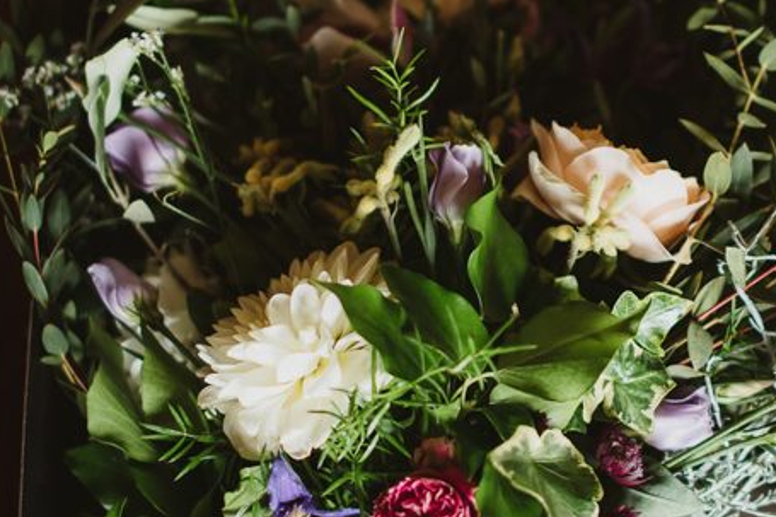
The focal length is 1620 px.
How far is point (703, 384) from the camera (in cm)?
52.5
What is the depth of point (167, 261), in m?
0.574
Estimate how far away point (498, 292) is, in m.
0.488
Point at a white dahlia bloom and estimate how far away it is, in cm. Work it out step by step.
Location: (290, 357)
Edges: (239, 454), (353, 244)
Span in pixels = √((353 - 239)² + (454 - 244)²) = 239 px
Actual span ≈ 7.1 cm
Depth = focal length × actual span / span in pixels = 1620 × 7.1 / 239 = 48.1 cm
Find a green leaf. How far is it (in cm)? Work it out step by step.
Location: (642, 359)
Edges: (626, 427), (655, 292)
Span in pixels = √((655 - 626)² + (427 - 292)²) = 138 px
Actual span ≈ 4.2 cm
Depth = focal length × actual span / span in pixels = 1620 × 4.2 / 138 = 49.3 cm
